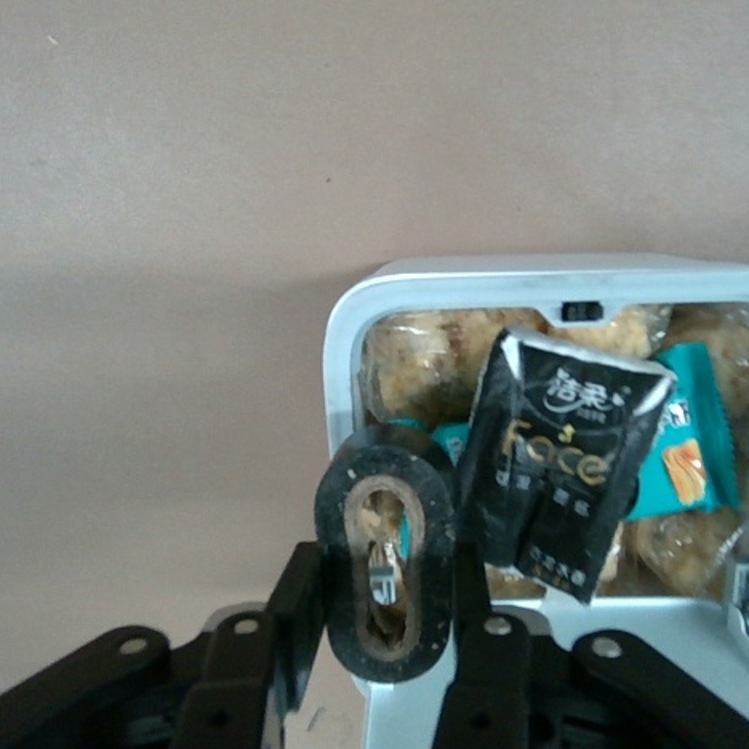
Query: Would a robot that believes the black packet near <565, 416> is further left than the black tape roll in this view be mistaken?
Result: yes
Query: Held up as a printed transparency and seen from its printed side, which side of the black packet near <565, 416> would the black tape roll be on, left or right?
Result: left
Query: Would the right arm have the shorter reach to the teal snack packet near <688, 472>, if arms stood at the photo's left and right edges?
Result: yes
Query: The teal snack packet near <688, 472> never gets reached by a sideways scan starting at the image centre if the scan goes which way, right or left?
Result: left
